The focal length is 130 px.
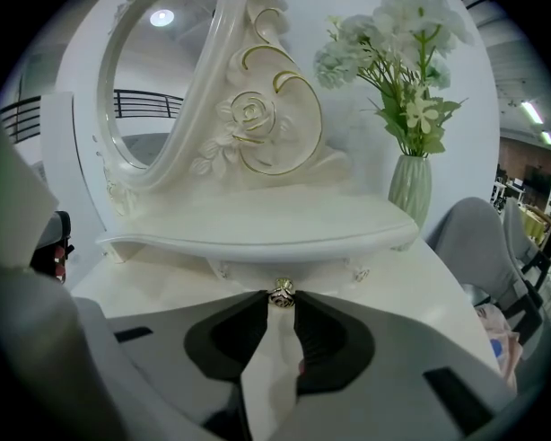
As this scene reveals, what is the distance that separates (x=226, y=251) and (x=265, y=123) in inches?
5.64

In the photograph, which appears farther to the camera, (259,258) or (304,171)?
(304,171)

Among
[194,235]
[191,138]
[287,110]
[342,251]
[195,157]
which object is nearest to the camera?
[342,251]

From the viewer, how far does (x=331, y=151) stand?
153 millimetres

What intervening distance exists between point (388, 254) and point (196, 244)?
22.0 cm

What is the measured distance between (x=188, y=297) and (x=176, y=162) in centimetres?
21.5

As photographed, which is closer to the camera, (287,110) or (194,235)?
(194,235)

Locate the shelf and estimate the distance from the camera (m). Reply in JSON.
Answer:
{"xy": [261, 234], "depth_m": 0.083}

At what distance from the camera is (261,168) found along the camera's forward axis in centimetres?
17.9

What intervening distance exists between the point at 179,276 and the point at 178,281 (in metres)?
0.012

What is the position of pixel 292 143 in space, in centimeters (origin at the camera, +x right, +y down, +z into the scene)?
(2.0, -9.6, 15.5)

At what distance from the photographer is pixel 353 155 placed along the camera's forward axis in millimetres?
173

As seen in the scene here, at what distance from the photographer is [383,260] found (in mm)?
144

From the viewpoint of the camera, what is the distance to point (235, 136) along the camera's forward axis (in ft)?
0.496

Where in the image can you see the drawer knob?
(280, 295)

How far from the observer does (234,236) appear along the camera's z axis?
3.44 inches

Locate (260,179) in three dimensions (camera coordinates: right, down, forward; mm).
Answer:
(-21, -59, 188)

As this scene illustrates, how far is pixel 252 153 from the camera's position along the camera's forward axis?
170 millimetres

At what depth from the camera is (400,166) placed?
0.113 meters
